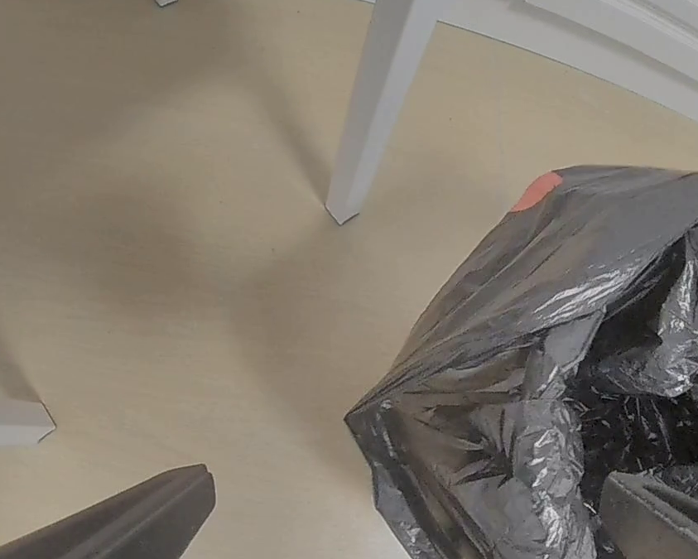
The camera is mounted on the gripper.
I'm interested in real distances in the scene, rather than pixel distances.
Prompt: Tell me the distance between the spot at pixel (x=281, y=170) and the spot at pixel (x=47, y=158).
Response: approximately 244 millimetres

Prompt: Find the distance between the spot at pixel (x=647, y=57) and the camera.
Response: approximately 488 millimetres

Prompt: depth of the spot at pixel (x=94, y=301)
Response: approximately 354 millimetres

Prompt: How much extra depth does the spot at pixel (x=47, y=158) have over the spot at pixel (x=48, y=442)?
Response: approximately 72 millimetres

Prompt: As seen in the photo, which lies farther from the camera: the spot at pixel (x=281, y=170) or the spot at pixel (x=512, y=541)?
Response: the spot at pixel (x=281, y=170)

Prompt: how far away is the spot at pixel (x=328, y=216) from the camera in this shot
Response: approximately 413 millimetres

